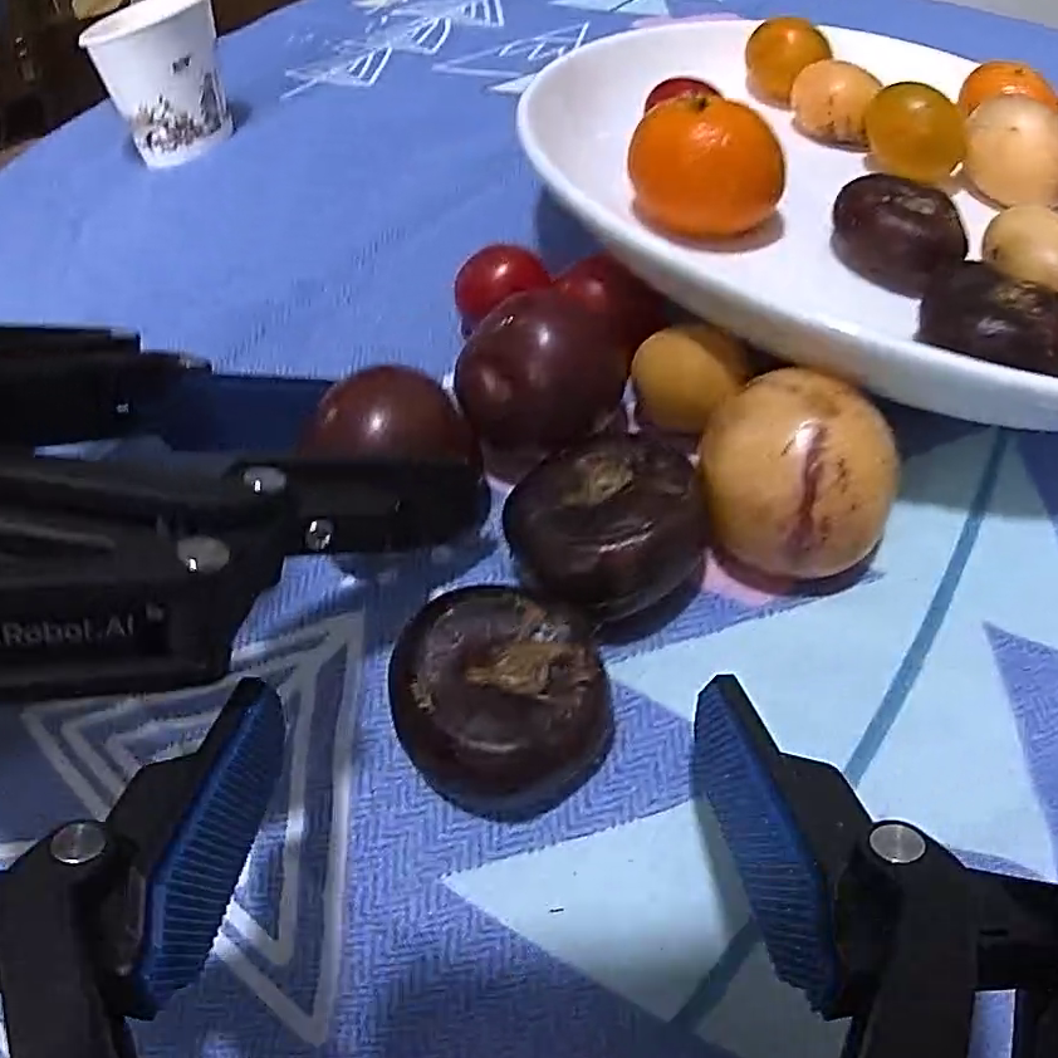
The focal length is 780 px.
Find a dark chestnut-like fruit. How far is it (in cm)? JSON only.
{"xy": [501, 692], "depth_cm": 12.8}
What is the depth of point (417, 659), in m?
0.134
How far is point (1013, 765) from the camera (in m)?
0.120
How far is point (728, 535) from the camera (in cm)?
15.1
